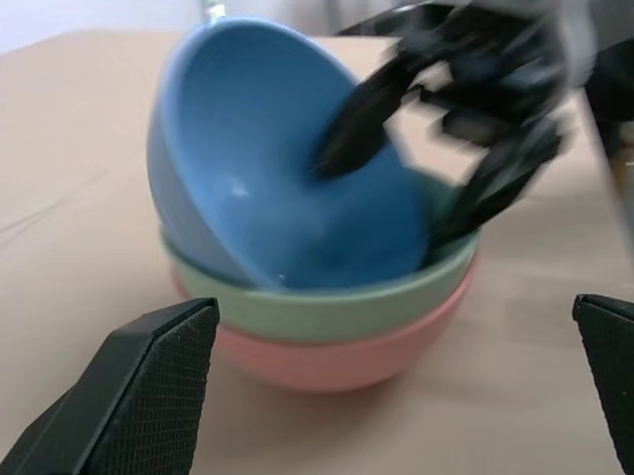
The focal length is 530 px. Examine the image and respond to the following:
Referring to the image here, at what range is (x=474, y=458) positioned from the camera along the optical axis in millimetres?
193

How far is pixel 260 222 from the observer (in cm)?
24.4

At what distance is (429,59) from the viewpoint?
0.23 m

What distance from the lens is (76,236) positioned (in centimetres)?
35.9

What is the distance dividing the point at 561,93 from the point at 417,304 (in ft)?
0.36

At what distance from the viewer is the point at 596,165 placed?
39.3cm

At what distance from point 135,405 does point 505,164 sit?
0.561 ft

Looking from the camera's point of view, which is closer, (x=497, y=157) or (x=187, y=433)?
(x=187, y=433)

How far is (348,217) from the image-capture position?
0.26 metres

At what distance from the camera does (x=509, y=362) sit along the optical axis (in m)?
0.23

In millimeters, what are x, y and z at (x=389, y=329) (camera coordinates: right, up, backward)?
(25, -32, -179)

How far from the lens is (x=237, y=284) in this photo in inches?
6.92

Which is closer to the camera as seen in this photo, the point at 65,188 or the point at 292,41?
the point at 292,41

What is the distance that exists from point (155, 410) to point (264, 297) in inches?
3.84

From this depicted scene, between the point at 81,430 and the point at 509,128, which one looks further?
the point at 509,128

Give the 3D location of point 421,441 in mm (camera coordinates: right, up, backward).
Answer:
(41, -81, -202)

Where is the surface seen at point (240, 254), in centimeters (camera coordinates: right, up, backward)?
(-2.5, -0.6, -17.2)

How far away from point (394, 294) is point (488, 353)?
9.3cm

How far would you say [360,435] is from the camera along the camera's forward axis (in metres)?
0.21

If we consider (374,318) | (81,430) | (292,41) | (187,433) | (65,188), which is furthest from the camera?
(65,188)

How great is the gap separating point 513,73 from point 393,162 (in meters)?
0.07

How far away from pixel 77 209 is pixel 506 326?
306mm

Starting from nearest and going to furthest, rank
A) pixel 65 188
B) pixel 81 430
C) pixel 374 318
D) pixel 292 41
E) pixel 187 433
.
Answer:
1. pixel 81 430
2. pixel 187 433
3. pixel 374 318
4. pixel 292 41
5. pixel 65 188
